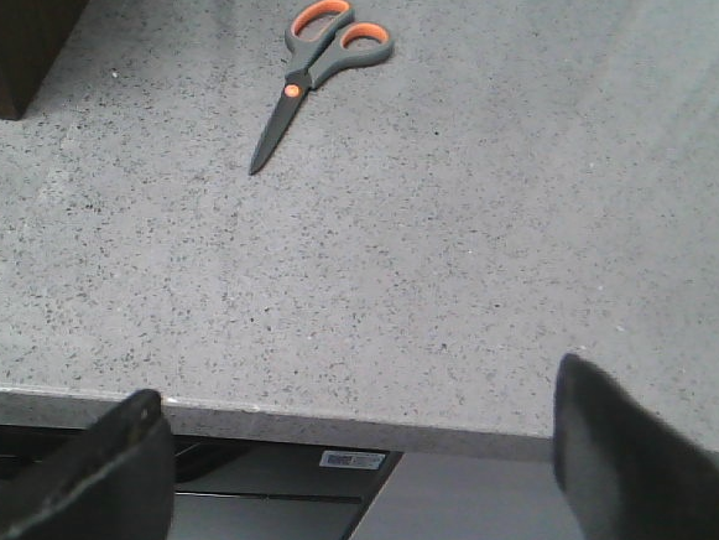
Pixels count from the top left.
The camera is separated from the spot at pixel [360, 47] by 47.0 centimeters.
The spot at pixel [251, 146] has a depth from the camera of 39.1 centimeters.
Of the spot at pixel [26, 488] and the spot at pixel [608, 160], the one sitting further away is the spot at pixel [608, 160].
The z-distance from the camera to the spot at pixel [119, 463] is 9.1 centimeters.
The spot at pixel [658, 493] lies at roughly 8.1 centimeters from the camera.
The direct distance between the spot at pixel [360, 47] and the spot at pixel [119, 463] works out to 43.0 centimeters.
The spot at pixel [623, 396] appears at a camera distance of 10.3 centimeters.
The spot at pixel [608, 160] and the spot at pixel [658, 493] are 40.7 centimeters apart.
